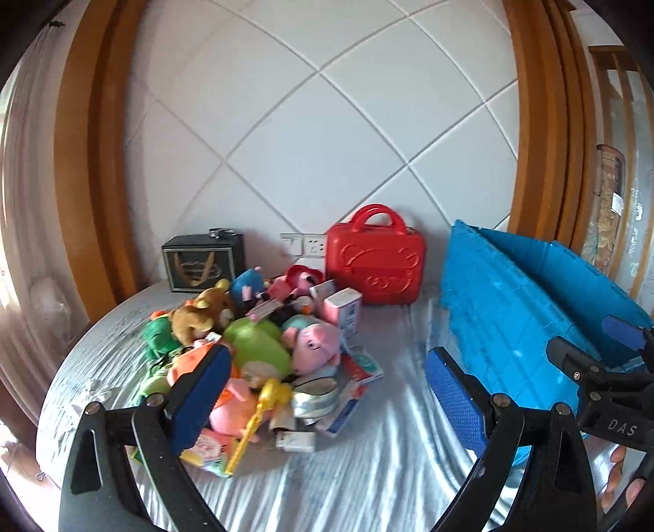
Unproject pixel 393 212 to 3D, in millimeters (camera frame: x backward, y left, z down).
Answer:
(-695, -198, -186)

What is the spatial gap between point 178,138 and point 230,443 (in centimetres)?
90.4

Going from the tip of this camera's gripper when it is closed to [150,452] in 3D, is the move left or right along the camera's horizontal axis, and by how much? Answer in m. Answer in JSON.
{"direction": "left", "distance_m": 0.047}

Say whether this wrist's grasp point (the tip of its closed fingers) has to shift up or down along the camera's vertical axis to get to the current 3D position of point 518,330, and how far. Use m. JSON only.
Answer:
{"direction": "down", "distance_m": 0.043}

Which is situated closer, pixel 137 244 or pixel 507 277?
pixel 507 277

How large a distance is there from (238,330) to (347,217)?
1.686 ft

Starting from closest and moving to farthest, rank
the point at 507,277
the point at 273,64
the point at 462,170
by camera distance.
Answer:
the point at 507,277 < the point at 273,64 < the point at 462,170

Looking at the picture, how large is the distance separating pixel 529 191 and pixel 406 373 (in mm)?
765

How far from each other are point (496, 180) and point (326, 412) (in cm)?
94.4

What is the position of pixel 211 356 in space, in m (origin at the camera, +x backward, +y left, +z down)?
(-0.096, 0.049, 0.034)

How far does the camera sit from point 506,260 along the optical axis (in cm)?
35.2

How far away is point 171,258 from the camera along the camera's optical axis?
0.741 m

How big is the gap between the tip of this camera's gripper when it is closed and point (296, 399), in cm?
30.8

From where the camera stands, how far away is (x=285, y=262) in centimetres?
88.6

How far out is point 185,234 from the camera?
2.721 feet

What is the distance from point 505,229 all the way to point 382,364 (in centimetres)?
76.9

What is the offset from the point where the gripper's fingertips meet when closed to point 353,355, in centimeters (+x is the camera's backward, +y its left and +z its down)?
(-42.9, -6.5, 14.7)

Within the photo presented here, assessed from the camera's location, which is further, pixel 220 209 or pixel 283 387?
pixel 220 209

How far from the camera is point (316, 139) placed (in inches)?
27.74

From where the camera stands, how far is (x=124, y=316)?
0.645 meters

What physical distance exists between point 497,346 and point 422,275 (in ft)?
1.332

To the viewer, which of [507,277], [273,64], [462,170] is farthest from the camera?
[462,170]

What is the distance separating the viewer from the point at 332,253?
71.0 centimetres

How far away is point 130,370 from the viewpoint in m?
0.457

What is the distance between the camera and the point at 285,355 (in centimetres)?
46.2

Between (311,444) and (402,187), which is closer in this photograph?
(311,444)

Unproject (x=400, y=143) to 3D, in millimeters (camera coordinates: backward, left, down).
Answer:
(-707, -243, -430)
